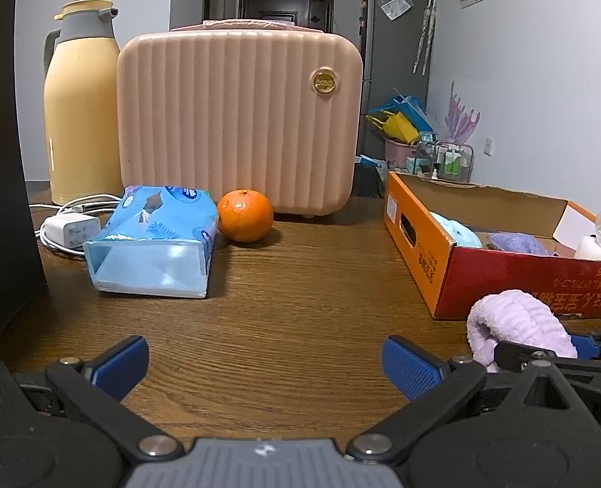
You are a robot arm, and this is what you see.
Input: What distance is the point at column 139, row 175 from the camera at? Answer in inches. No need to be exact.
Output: 17 inches
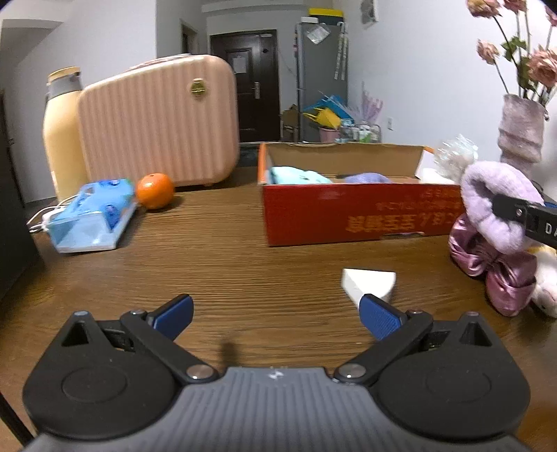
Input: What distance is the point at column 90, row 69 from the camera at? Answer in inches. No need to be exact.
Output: 74 inches
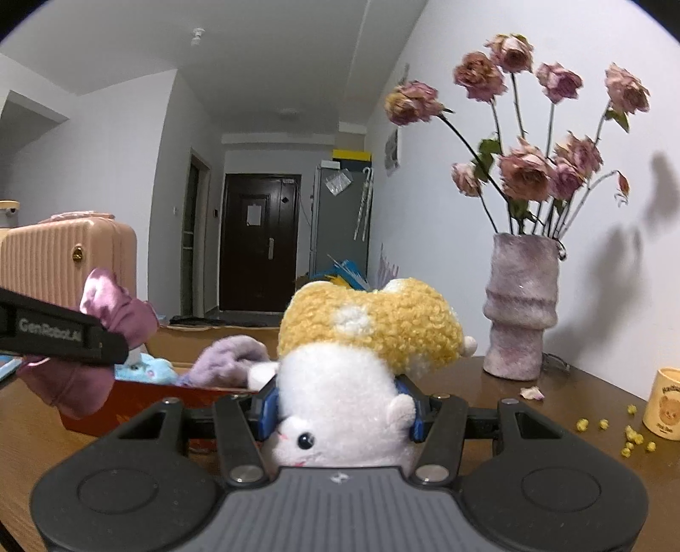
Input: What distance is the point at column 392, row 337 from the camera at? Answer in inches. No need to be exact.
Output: 5 inches
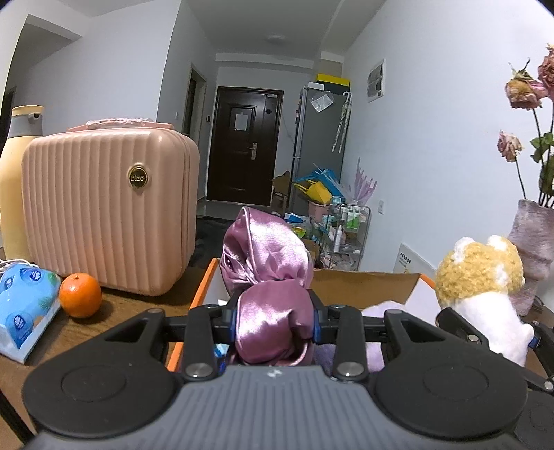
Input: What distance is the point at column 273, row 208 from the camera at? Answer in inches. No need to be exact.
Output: 176 inches
